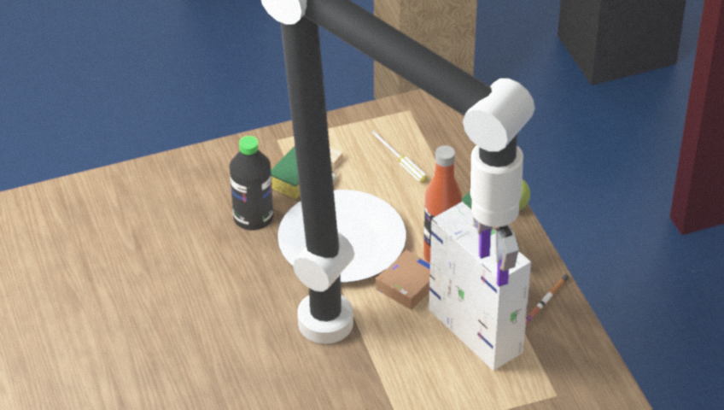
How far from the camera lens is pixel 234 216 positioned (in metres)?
3.106

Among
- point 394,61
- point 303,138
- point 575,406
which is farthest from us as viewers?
point 575,406

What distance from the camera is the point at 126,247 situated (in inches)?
121.14

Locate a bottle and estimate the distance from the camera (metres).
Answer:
(251, 186), 3.030 metres

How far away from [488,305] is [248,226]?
19.60 inches

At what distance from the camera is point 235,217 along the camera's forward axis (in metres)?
3.104

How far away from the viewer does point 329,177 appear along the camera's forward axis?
2.713 m

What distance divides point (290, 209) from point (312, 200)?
0.383m

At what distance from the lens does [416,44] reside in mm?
2443

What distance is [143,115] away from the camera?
183.60 inches

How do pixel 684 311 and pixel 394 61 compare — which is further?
pixel 684 311

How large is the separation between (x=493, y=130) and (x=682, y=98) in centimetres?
239.9

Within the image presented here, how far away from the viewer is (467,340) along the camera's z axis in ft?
9.545

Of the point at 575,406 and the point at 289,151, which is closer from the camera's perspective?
the point at 575,406

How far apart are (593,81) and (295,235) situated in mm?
1827

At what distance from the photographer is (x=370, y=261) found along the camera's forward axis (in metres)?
3.040

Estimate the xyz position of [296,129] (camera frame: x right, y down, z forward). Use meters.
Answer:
(-0.094, -0.108, 2.645)

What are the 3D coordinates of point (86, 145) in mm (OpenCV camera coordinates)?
(-683, -147, 4586)
